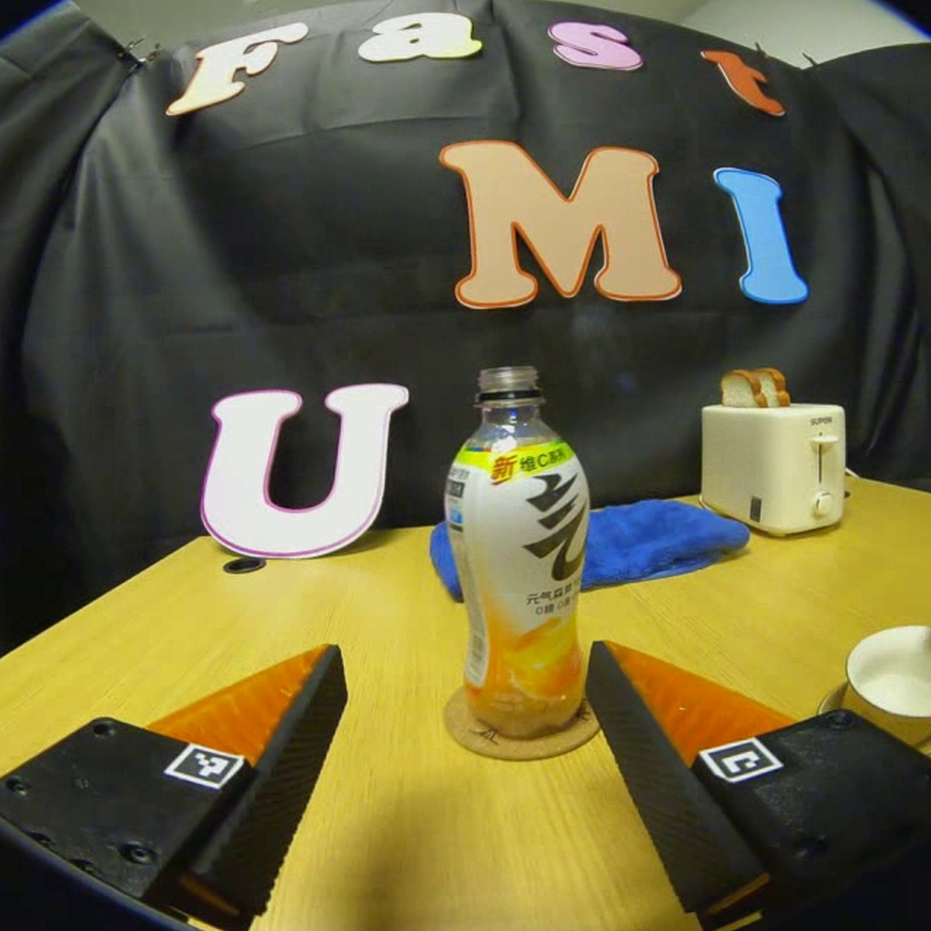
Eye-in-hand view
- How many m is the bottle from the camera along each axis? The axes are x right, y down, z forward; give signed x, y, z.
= 0.022, 0.047, 0.176
